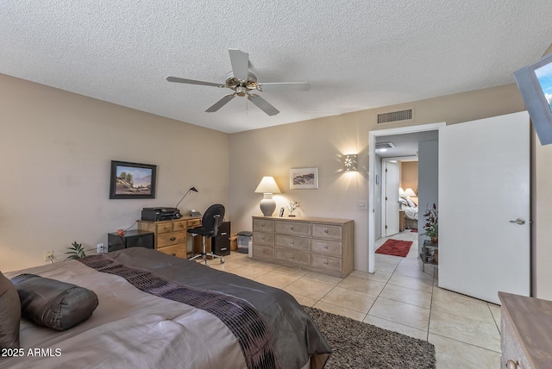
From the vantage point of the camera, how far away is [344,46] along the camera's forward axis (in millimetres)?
2197

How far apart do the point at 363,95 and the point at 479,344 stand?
2.89 m

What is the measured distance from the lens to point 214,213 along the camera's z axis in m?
4.03

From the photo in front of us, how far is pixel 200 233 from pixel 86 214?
1.57 metres

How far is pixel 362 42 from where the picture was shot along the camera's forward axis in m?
2.14

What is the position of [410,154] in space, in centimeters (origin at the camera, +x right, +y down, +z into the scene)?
(359, -79, 650)

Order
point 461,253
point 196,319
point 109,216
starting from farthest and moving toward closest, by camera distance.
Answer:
point 109,216
point 461,253
point 196,319

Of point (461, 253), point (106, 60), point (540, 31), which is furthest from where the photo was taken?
point (461, 253)

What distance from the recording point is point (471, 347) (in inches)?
79.0

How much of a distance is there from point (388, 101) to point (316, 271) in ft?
9.04

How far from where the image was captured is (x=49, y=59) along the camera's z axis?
2.46m

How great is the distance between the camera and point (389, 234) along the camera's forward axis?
6.87 m

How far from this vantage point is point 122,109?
150 inches

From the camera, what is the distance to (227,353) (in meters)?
1.01

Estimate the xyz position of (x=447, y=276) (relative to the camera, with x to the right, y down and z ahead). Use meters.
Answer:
(2.20, 1.18, 3.14)

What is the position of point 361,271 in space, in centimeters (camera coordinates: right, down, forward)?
(137, 138, 389)

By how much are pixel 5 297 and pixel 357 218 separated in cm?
385

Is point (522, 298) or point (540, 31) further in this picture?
point (540, 31)

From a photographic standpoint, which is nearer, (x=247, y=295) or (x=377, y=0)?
(x=247, y=295)

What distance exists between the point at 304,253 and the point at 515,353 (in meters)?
3.06

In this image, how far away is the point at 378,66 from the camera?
2.56 m

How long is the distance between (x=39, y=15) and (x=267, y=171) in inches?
147

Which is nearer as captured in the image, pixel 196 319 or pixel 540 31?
pixel 196 319
